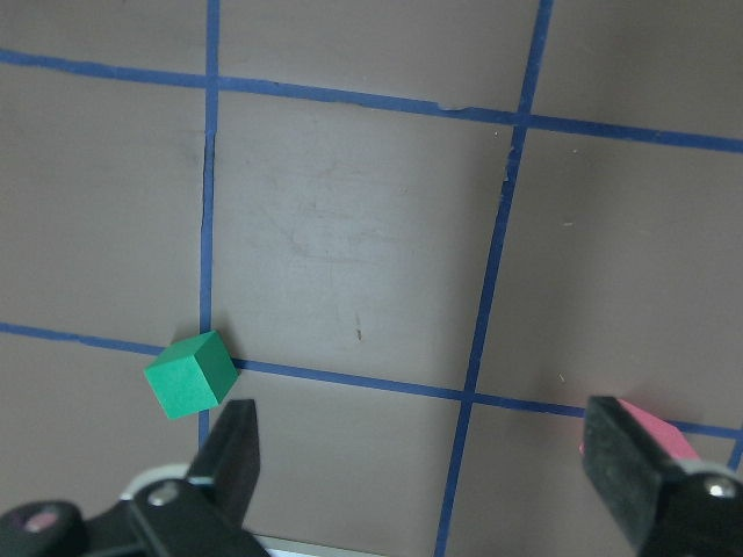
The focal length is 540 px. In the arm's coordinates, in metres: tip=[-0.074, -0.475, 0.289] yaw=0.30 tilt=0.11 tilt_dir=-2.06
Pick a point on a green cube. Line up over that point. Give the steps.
Green cube: pixel (192, 376)
Going straight down, the gripper lands at: (430, 224)
Error right in the image ≈ -0.192 m
Error up in the image ≈ -0.117 m
Image right, in the arm's axes = (cos(yaw), sin(yaw)) = (cos(0.30), sin(0.30)) = (0.955, 0.296)
Image up, in the arm's axes = (-sin(yaw), cos(yaw)) = (-0.296, 0.955)
Move = error right * image right + error up * image up = -0.192 * (0.955, 0.296) + (-0.117) * (-0.296, 0.955) = (-0.149, -0.169) m
Target = tip + move = (-0.074, -0.475) + (-0.149, -0.169) = (-0.223, -0.644) m
Length of the move = sqrt((-0.149)^2 + (-0.169)^2) = 0.225 m
Lined up before moving (within 0.02 m)? 0.225 >= 0.02, so no
